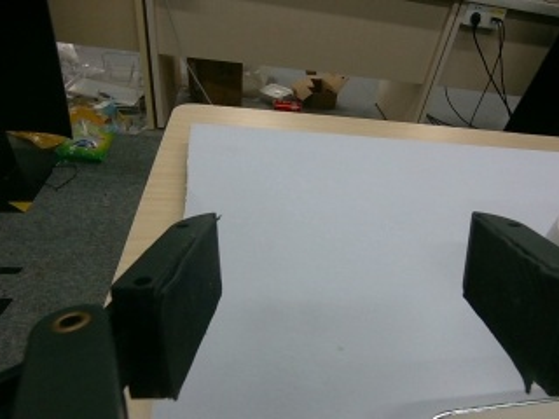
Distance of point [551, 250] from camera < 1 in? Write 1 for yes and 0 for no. 0
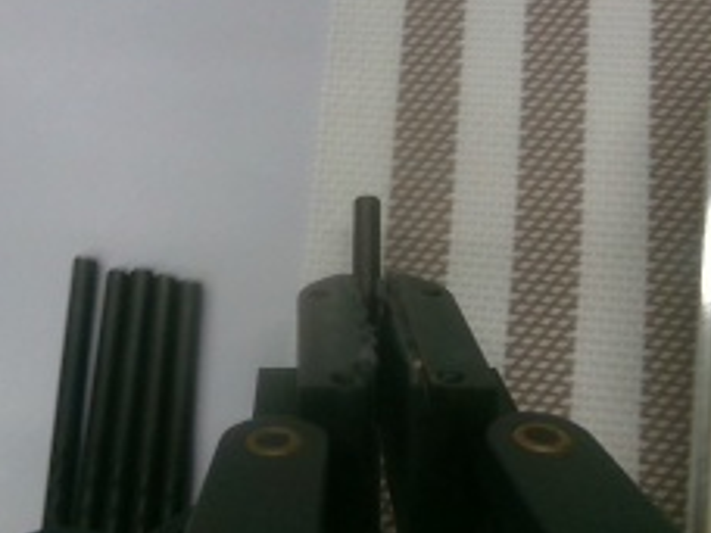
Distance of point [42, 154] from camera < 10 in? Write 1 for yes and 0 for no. 1
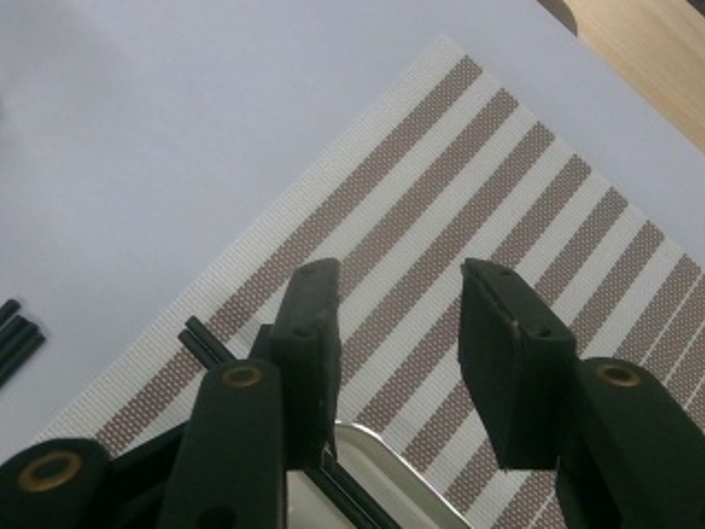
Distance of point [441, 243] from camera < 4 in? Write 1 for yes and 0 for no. 0
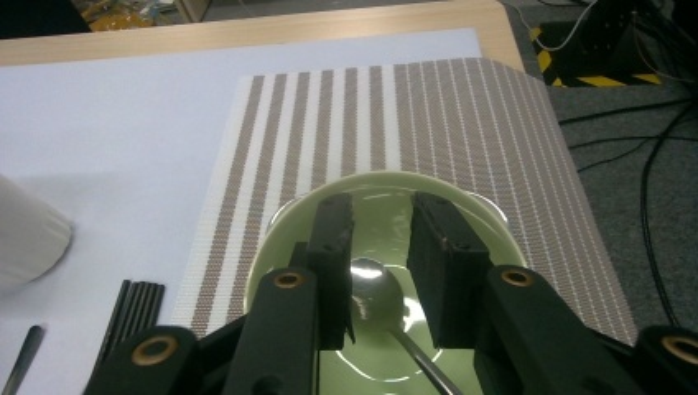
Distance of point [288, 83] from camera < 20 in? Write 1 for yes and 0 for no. 1
